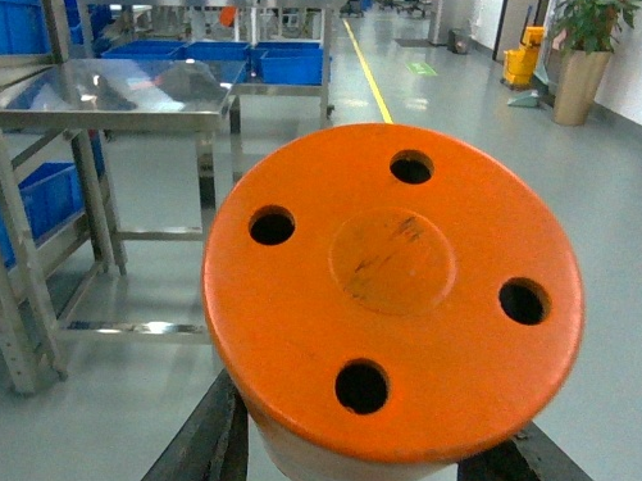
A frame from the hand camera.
the orange cap located at (392, 304) width, estimated - 4.7 centimetres.
